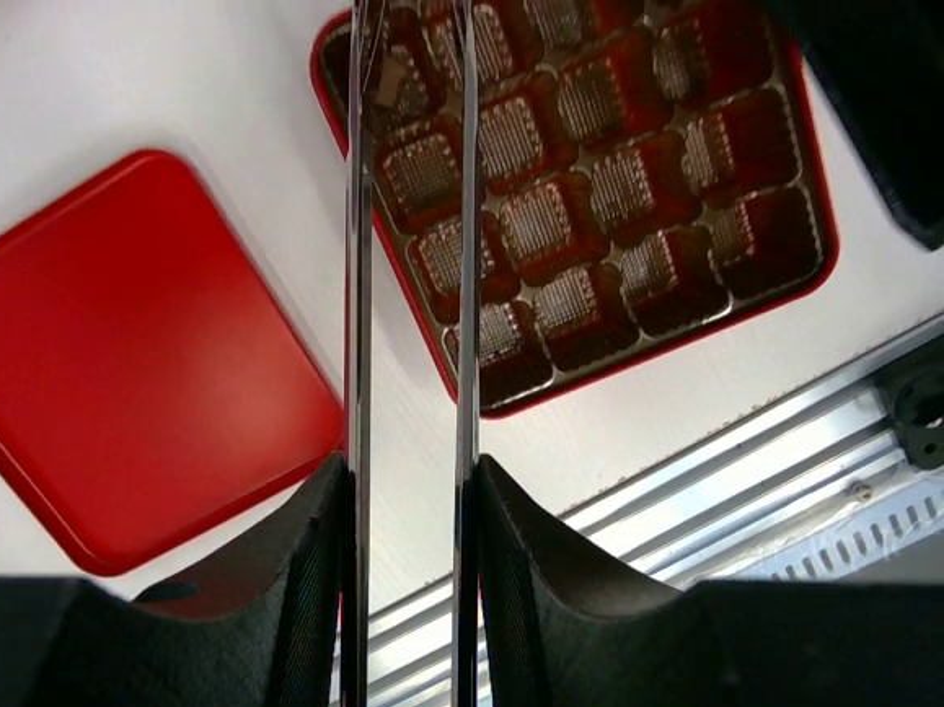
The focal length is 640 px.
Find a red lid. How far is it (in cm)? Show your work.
Location: (113, 351)
Endpoints: (22, 223), (214, 523)
Size in pixels = sqrt((214 - 22)^2 + (523 - 223)^2) = 356 px
Actual size ≈ 18.8 cm
Distance = focal length * actual size / size in pixels = 640 * 18.8 / 356 = 33.8 cm
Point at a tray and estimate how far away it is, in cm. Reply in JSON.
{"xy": [656, 204], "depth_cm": 30.5}
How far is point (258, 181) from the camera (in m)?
0.316
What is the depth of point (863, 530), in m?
0.383
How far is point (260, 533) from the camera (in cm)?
9.8
